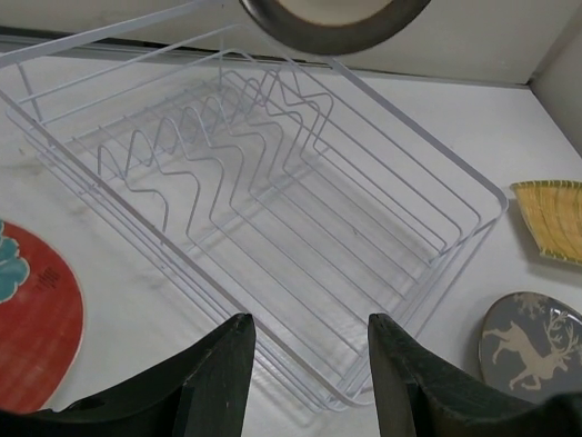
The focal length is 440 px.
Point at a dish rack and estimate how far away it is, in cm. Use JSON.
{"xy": [290, 199], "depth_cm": 52.1}
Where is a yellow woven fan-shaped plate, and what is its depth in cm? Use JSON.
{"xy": [579, 225], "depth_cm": 64.7}
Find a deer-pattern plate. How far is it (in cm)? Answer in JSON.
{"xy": [541, 350], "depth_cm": 51.8}
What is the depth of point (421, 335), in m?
0.483
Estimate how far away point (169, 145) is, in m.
0.506
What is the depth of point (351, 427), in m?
0.405
